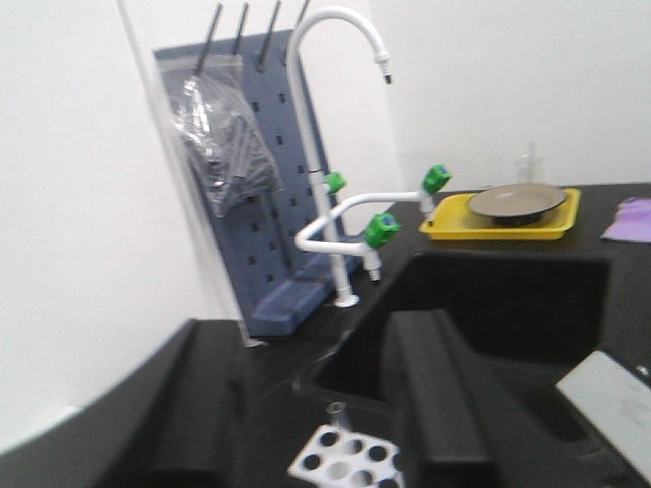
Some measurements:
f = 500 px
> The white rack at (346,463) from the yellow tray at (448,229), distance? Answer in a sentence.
The real-world distance between the white rack at (346,463) and the yellow tray at (448,229) is approximately 30.3 in.
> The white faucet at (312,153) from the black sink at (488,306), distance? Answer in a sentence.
The real-world distance between the white faucet at (312,153) and the black sink at (488,306) is approximately 20.3 in.
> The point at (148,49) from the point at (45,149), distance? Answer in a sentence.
The real-world distance between the point at (148,49) and the point at (45,149) is approximately 9.6 in.
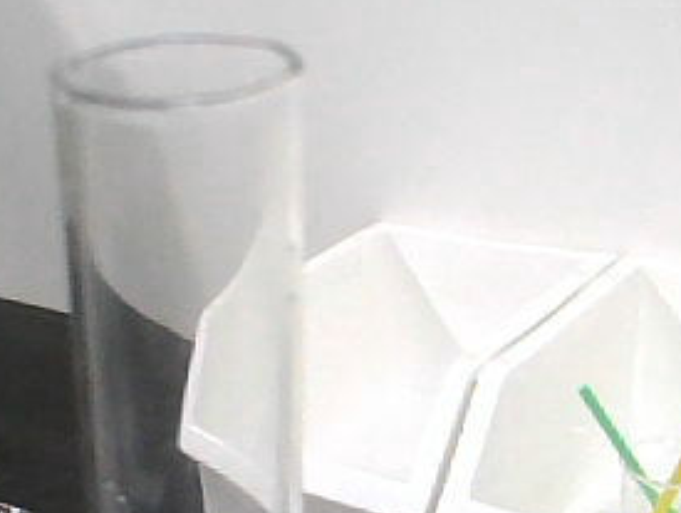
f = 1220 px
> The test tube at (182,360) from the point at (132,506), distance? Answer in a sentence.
The real-world distance between the test tube at (182,360) and the point at (132,506) is approximately 0.6 in.
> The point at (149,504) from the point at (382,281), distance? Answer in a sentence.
The real-world distance between the point at (149,504) and the point at (382,281) is approximately 26.5 in.
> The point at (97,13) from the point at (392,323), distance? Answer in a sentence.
The real-world distance between the point at (97,13) and the point at (392,323) is approximately 12.5 in.
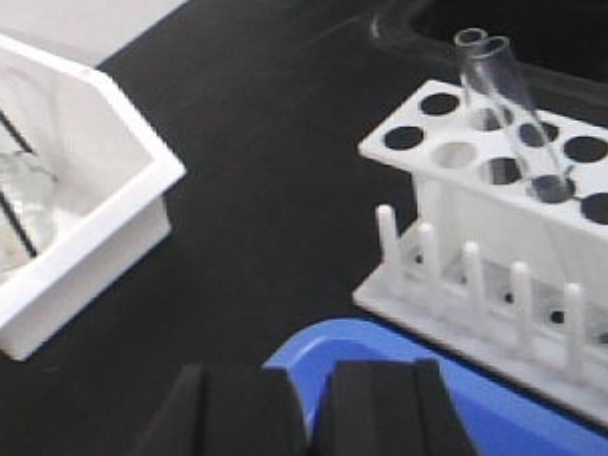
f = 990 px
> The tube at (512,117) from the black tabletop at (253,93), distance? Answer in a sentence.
The real-world distance between the tube at (512,117) and the black tabletop at (253,93) is approximately 11.3 in.
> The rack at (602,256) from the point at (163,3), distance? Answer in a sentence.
The real-world distance between the rack at (602,256) and the point at (163,3) is approximately 20.9 in.
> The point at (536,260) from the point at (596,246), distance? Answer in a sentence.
The real-world distance between the point at (536,260) and the point at (596,246) is approximately 1.6 in.
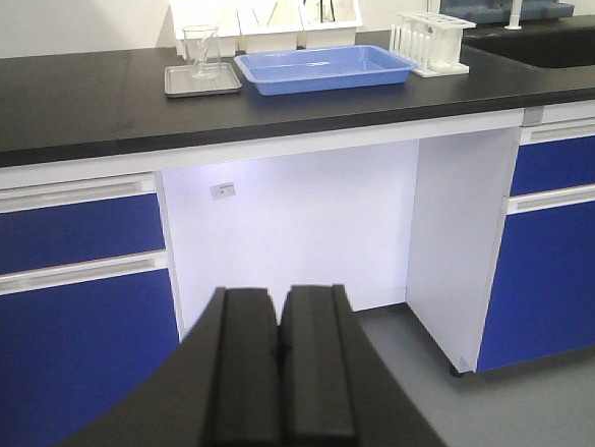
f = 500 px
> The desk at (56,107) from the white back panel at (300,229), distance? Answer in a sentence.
The real-world distance between the desk at (56,107) and the white back panel at (300,229) is approximately 26.5 in.
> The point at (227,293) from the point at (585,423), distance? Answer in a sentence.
The real-world distance between the point at (227,293) and the point at (585,423) is approximately 52.4 in.
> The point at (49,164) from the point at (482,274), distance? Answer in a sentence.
The real-world distance between the point at (49,164) and the point at (482,274) is approximately 35.4 in.
